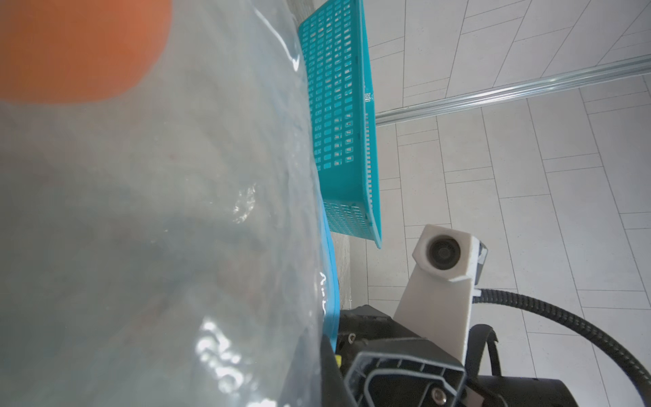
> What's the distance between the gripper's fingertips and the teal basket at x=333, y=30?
Distance is 35.8 centimeters.
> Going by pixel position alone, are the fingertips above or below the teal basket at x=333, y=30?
In the photo, the fingertips are below the teal basket at x=333, y=30.
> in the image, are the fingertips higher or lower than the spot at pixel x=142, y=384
The fingertips are higher in the image.
